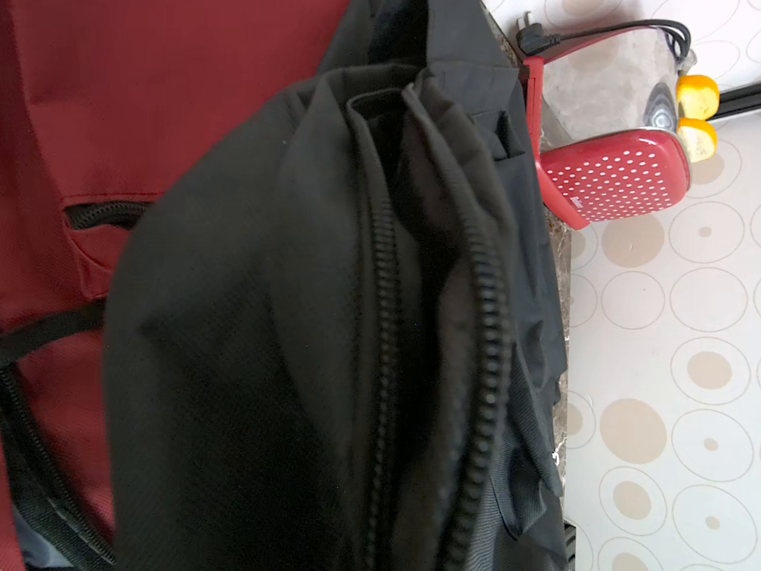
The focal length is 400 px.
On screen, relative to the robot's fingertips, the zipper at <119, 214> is higher.
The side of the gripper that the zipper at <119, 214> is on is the left.
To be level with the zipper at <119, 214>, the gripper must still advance 0.095 m.
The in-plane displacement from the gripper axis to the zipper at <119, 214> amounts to 0.110 m left and 0.039 m up.
